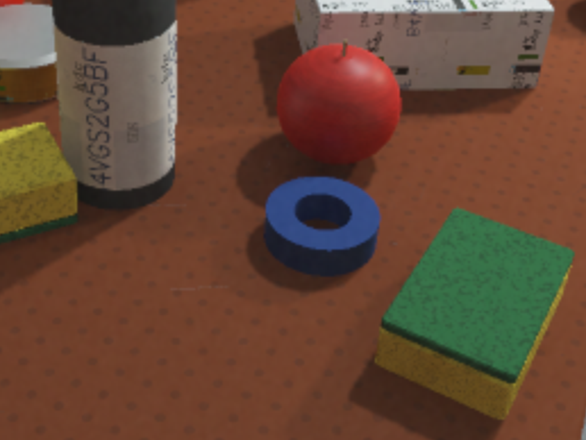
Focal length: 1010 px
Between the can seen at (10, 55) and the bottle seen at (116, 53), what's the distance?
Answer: 15.6 centimetres
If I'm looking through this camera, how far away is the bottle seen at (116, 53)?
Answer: 51.5 centimetres
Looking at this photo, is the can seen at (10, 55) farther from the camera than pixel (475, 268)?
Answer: yes
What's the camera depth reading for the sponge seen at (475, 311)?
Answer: 49.7 centimetres
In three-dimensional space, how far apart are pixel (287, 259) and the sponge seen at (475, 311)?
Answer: 10.9 centimetres
